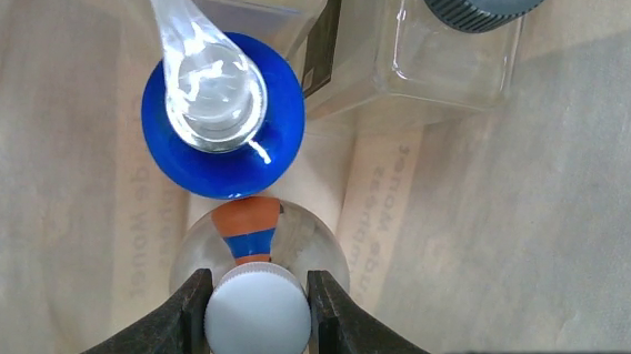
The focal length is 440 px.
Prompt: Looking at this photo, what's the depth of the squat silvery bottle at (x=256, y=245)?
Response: 16.5 centimetres

